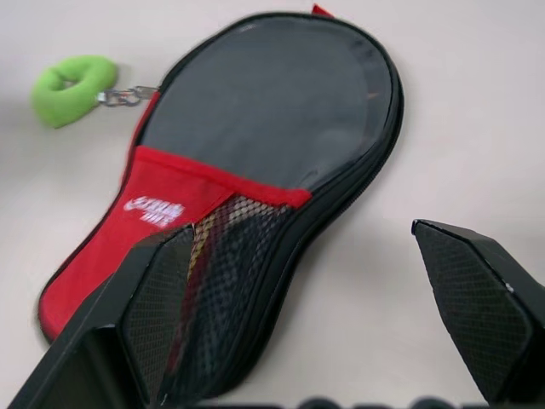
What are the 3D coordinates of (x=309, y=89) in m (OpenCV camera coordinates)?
(0.029, -0.082, 0.236)

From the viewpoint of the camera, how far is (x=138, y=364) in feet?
0.209

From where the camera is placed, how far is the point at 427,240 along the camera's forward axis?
0.320 feet

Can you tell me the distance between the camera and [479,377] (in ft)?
0.235

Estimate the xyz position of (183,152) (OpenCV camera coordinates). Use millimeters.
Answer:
(-57, -36, 227)

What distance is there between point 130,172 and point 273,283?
12.2cm

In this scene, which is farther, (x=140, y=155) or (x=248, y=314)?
(x=140, y=155)

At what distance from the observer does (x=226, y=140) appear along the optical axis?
226 millimetres

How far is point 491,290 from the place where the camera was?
6.7 centimetres

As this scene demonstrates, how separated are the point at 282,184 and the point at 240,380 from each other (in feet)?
0.350

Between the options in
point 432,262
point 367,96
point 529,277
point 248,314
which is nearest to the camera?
point 529,277

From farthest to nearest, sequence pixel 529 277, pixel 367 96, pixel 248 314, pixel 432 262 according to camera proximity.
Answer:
pixel 367 96 > pixel 248 314 > pixel 432 262 > pixel 529 277

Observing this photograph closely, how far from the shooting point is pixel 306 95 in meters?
0.233

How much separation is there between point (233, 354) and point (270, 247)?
55 mm

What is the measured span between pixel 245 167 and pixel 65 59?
0.238 metres

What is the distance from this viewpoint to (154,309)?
0.072m

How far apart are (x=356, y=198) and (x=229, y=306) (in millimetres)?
96

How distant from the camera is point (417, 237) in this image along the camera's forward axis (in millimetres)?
103

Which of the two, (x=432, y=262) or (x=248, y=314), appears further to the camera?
(x=248, y=314)

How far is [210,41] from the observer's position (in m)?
0.282

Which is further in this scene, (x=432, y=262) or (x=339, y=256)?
(x=339, y=256)

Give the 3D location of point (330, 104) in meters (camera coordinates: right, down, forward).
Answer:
(0.042, -0.068, 0.224)

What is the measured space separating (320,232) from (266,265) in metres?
0.040
